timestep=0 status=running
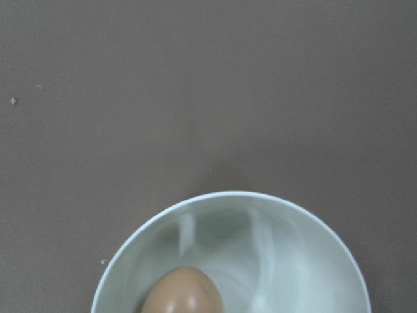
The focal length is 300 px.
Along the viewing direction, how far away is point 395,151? 180 millimetres
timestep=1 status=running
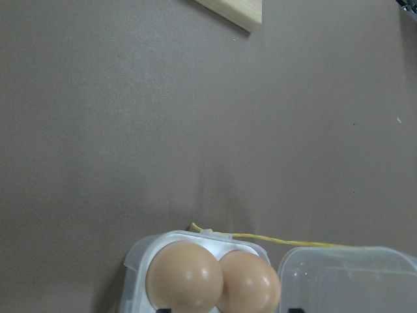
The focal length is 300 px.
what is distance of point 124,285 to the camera 195 millimetres
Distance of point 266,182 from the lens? 290 millimetres
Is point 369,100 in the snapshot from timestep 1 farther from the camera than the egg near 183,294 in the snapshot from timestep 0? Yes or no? yes
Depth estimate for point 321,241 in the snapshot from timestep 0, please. 150 millimetres
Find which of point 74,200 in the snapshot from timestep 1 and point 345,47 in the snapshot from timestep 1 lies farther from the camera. point 345,47 in the snapshot from timestep 1
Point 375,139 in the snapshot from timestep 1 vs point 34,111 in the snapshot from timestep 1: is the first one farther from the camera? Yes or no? yes
